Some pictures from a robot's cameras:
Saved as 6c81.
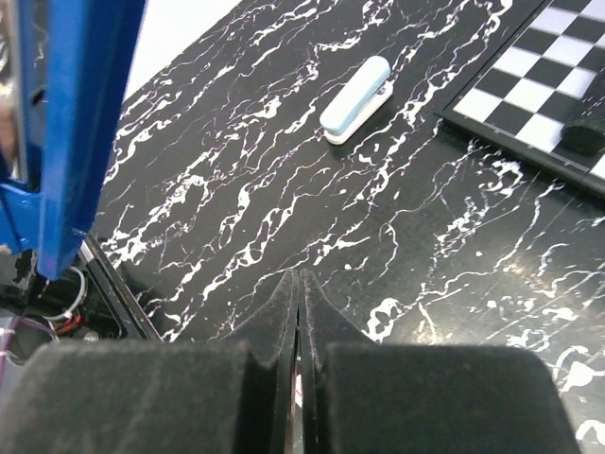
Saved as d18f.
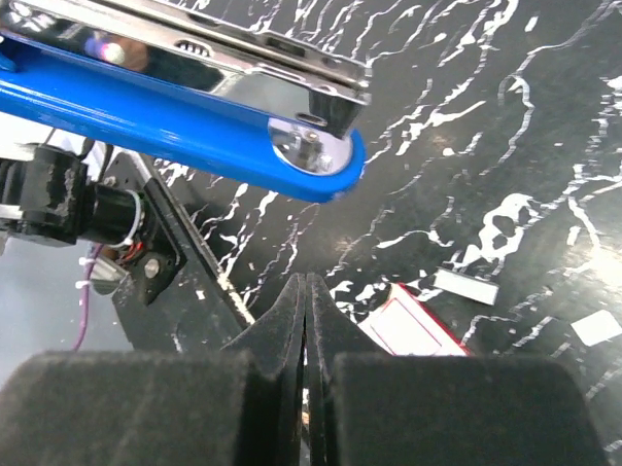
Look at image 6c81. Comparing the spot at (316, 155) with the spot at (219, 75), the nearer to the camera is the spot at (316, 155).
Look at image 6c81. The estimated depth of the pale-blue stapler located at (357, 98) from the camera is 42.1 cm.
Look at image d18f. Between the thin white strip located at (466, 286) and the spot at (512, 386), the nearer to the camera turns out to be the spot at (512, 386).
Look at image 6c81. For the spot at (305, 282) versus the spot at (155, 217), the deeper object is the spot at (155, 217).
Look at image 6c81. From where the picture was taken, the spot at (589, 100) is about 33.3 cm away.
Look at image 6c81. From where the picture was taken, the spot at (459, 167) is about 39.5 cm away.
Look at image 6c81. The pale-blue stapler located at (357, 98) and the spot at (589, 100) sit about 21.9 cm from each other.
